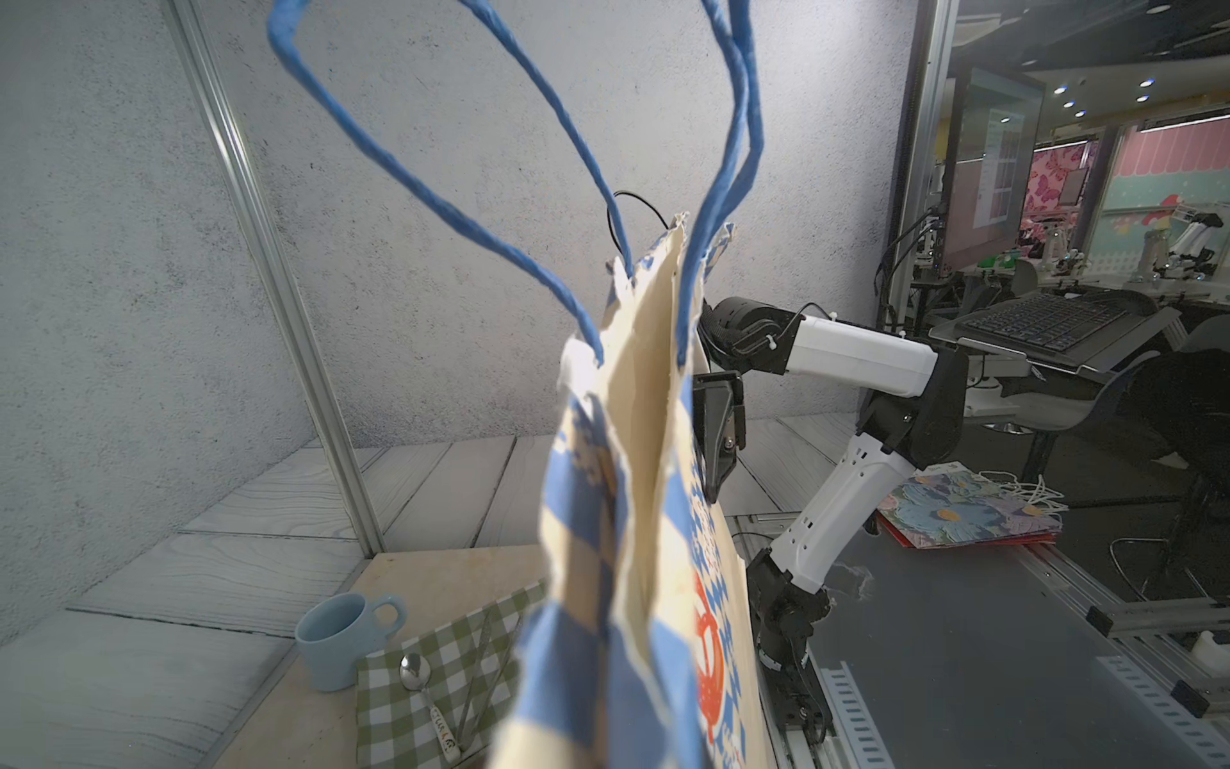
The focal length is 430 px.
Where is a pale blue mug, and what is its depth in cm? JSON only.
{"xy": [339, 631], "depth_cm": 63.3}
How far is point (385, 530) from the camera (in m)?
0.878
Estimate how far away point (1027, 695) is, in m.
0.541
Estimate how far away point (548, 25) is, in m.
0.594
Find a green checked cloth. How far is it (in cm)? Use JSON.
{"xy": [399, 743], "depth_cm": 52.1}
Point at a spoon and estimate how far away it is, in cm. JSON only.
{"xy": [416, 668], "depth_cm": 59.8}
